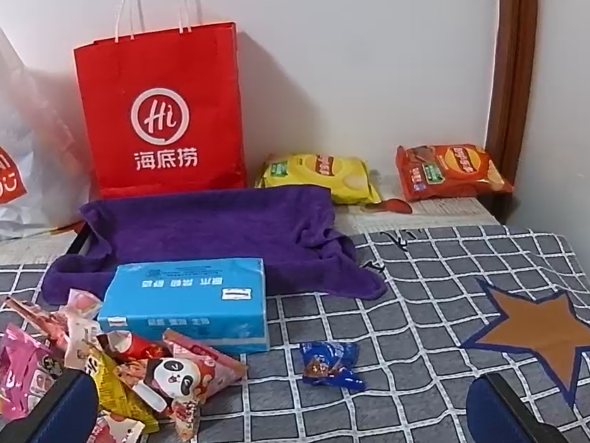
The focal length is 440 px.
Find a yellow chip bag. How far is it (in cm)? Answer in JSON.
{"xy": [320, 176], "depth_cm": 66.7}
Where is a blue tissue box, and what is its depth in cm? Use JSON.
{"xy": [186, 302], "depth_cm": 38.6}
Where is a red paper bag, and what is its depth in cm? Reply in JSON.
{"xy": [161, 116], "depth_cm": 57.7}
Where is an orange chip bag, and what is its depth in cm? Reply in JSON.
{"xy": [450, 172], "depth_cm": 68.3}
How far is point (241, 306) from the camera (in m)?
0.38
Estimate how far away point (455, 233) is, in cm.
57.2
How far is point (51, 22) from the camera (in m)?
0.56
